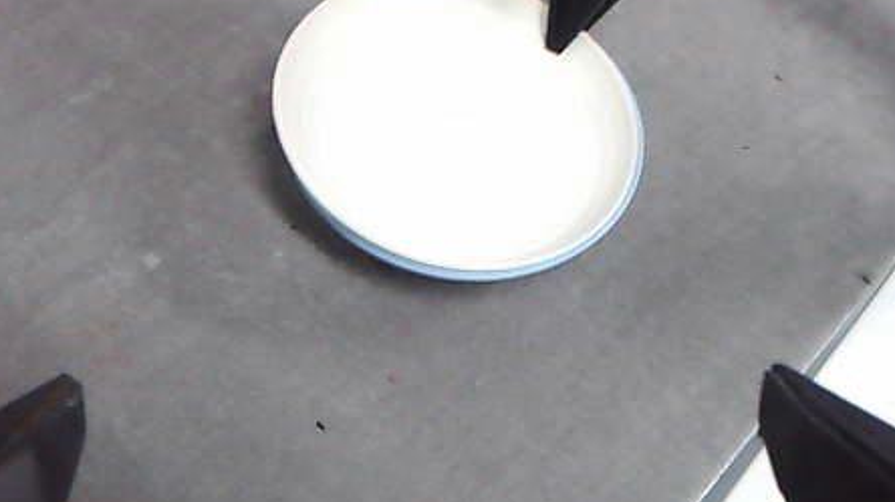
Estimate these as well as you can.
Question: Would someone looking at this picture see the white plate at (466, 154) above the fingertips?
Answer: yes

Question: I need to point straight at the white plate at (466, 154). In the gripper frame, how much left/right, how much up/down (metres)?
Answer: 0.022m to the right / 0.104m down

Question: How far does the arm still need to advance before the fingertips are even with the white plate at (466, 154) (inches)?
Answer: 15.8in

